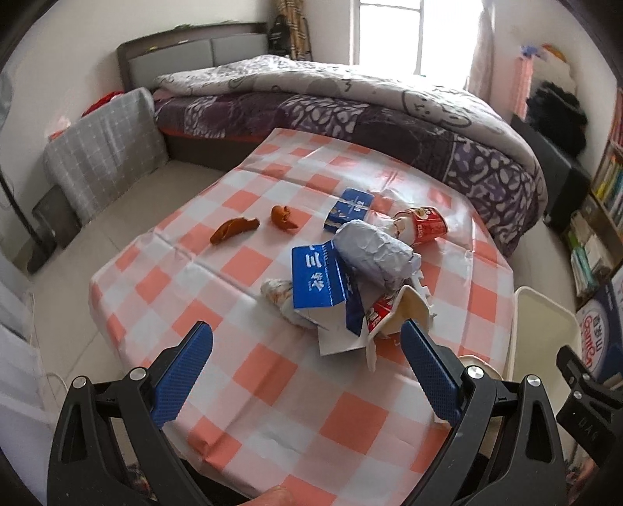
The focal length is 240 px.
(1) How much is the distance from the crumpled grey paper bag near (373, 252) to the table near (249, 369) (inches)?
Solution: 7.8 inches
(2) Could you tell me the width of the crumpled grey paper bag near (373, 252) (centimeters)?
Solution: 5.5 centimeters
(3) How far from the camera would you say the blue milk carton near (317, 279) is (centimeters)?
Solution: 27.9 centimeters
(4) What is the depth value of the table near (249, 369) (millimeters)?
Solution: 251 millimeters
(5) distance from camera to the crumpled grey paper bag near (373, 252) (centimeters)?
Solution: 26.7 centimeters
